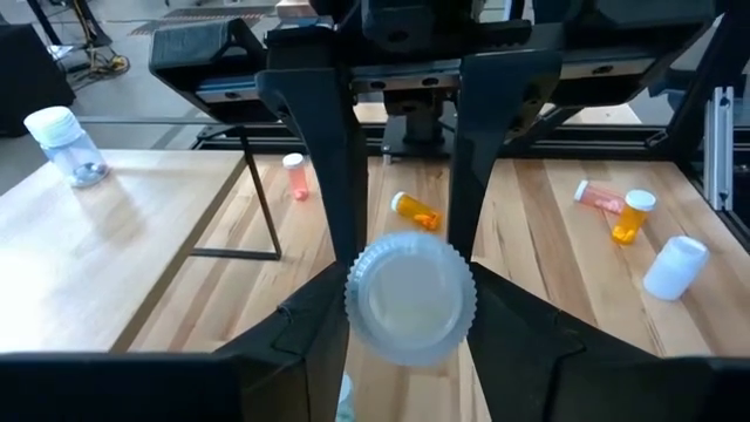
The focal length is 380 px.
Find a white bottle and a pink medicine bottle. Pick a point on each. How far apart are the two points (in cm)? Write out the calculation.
White bottle: at (53, 124), depth: about 30.6 cm
Pink medicine bottle: at (293, 162), depth: about 50.7 cm
Gap across the image: about 15.3 cm
Depth gap = 50.7 - 30.6 = 20.1 cm
Distance = sqrt(gap across the image^2 + depth gap^2) = sqrt(15.3^2 + 20.1^2) = 25.3 cm
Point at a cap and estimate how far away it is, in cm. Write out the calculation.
Location: (410, 300)
Edges: (410, 232), (410, 365)
Size in pixels = 365 - 232 = 133 px
Physical size: about 3.2 cm
Distance from the camera = focal length * physical size / size in pixels = 380 * 3.2 / 133 = 9.1 cm
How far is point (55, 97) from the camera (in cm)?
278.5
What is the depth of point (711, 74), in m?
0.47
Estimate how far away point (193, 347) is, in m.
0.37
